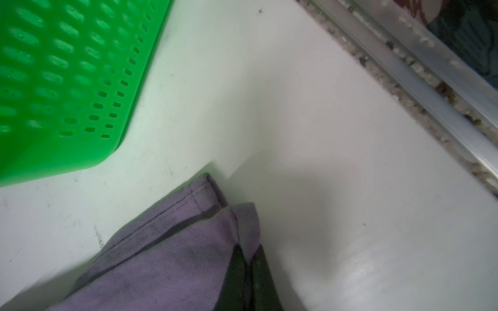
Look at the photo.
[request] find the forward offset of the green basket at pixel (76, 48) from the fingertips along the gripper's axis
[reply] 1.4 inches
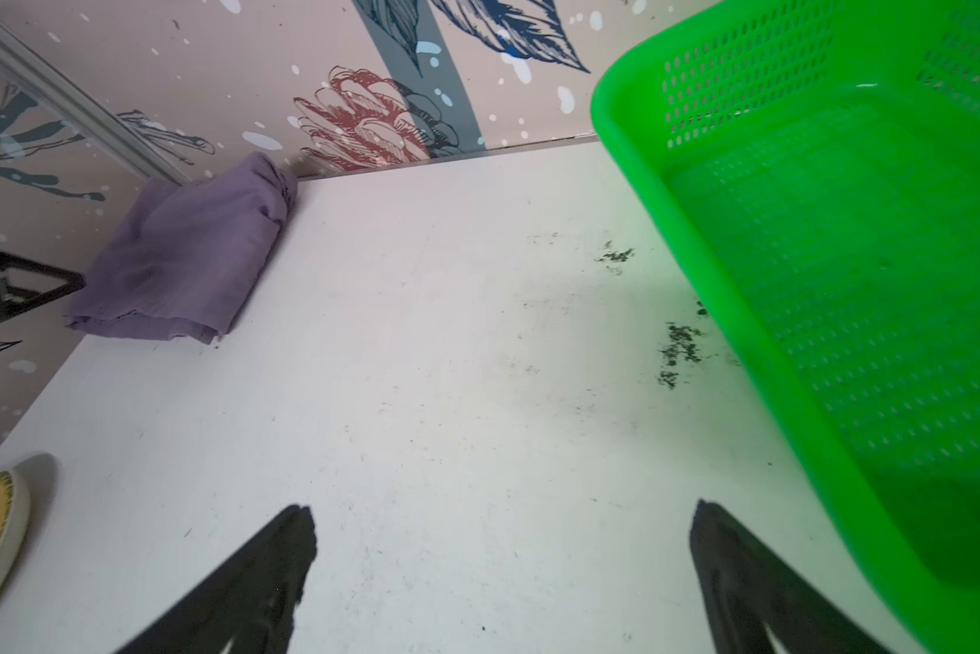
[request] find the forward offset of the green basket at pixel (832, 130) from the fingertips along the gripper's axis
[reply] 10.8 inches
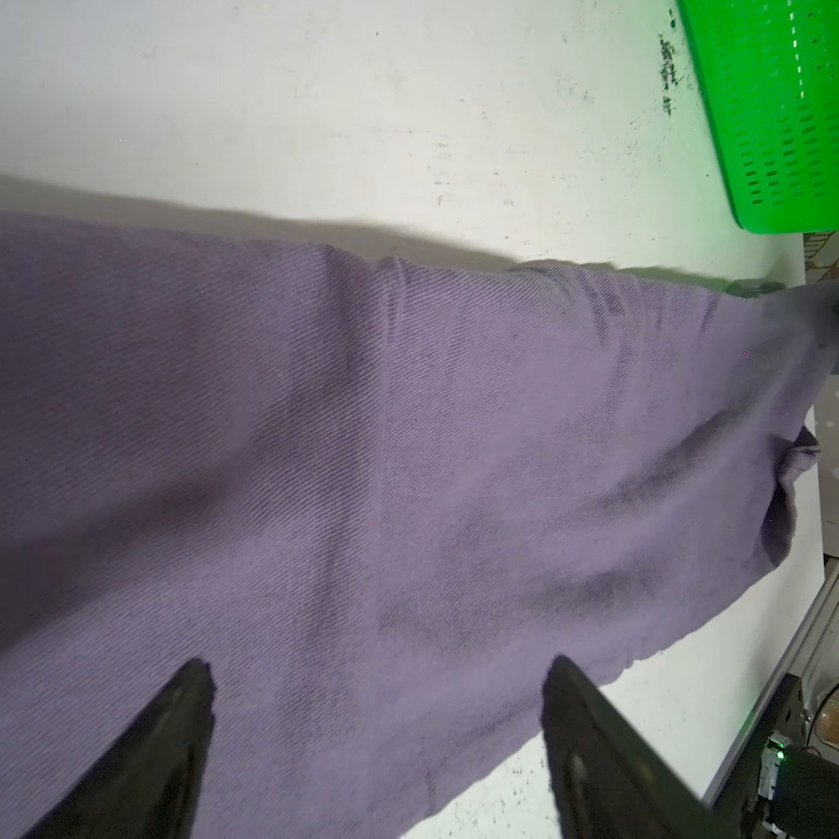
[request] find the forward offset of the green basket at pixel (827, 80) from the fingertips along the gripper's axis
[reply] 11.0 inches
